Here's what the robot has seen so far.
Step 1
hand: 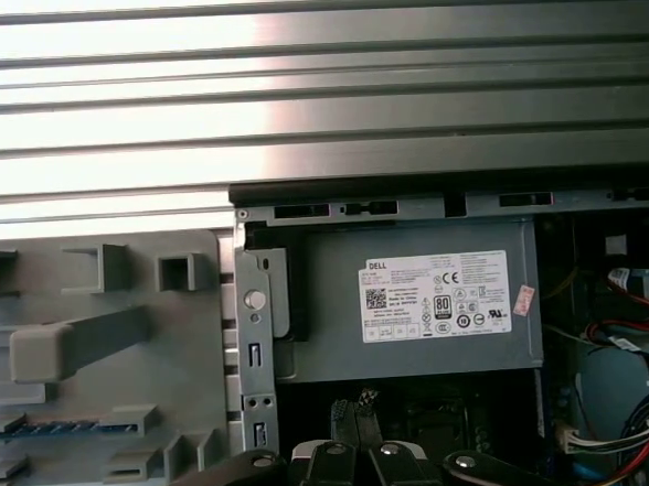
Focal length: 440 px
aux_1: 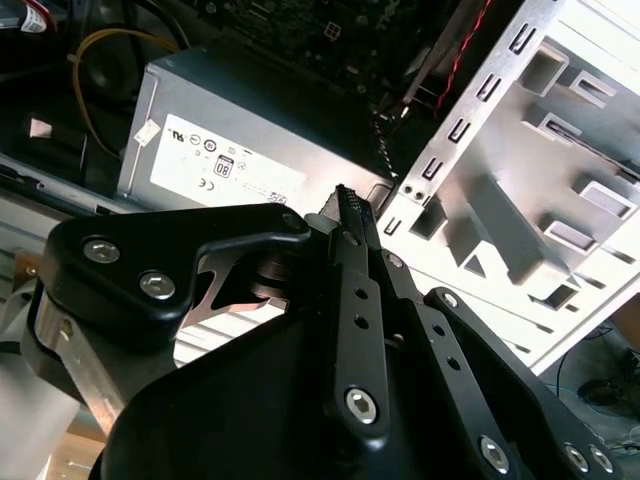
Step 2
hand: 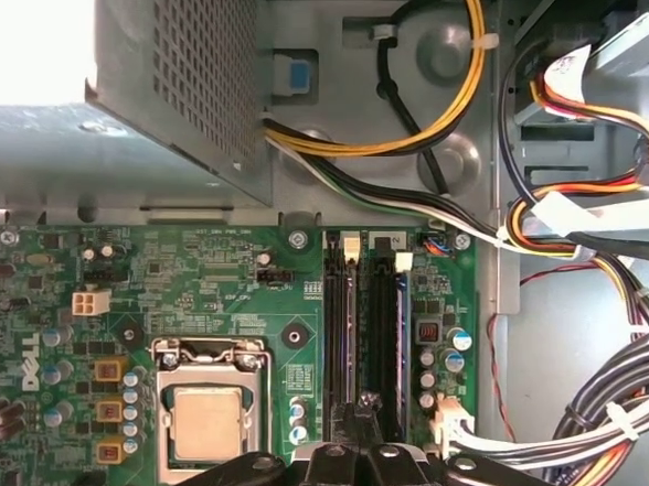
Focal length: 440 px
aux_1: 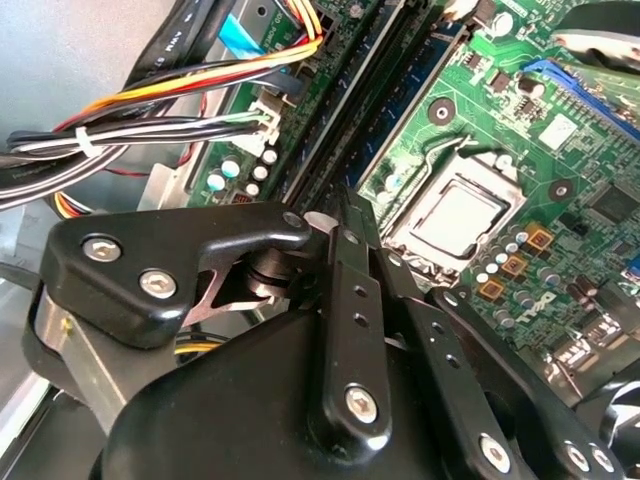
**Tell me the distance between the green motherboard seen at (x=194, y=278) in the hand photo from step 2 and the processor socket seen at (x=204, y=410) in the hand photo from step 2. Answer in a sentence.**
The vector from the green motherboard seen at (x=194, y=278) in the hand photo from step 2 to the processor socket seen at (x=204, y=410) in the hand photo from step 2 has a length of 5.8cm.

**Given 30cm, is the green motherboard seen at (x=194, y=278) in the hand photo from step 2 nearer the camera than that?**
yes

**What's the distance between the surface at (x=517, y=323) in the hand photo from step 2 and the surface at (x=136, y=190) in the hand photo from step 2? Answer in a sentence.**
The surface at (x=136, y=190) in the hand photo from step 2 lies at a distance from the surface at (x=517, y=323) in the hand photo from step 2 of about 17.4cm.

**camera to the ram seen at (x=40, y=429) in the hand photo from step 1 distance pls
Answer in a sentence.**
Looking through the camera, the ram seen at (x=40, y=429) in the hand photo from step 1 is about 35.5cm away.

